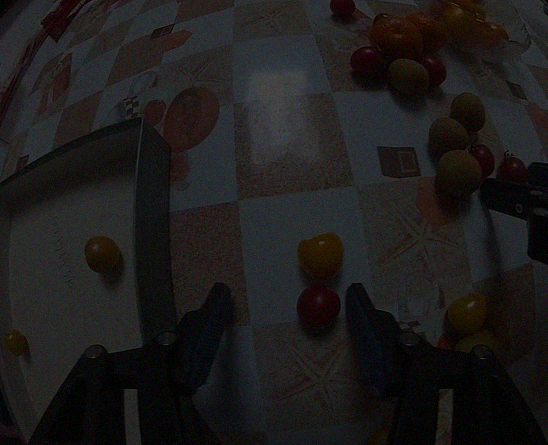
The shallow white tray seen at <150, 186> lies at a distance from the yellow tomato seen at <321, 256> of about 93 millimeters.
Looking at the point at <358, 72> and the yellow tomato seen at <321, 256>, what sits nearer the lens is the yellow tomato seen at <321, 256>.
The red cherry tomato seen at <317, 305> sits 108 millimeters from the camera.
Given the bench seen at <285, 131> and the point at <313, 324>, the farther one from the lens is the bench seen at <285, 131>.
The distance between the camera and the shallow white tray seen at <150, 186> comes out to 125 millimeters.
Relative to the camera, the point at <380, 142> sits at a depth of 137 millimeters.
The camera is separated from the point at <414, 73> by 123 millimeters.
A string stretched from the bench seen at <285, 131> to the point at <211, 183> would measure 52 millimeters.
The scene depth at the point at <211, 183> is 142 millimeters.
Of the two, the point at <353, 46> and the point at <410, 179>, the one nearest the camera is the point at <410, 179>.
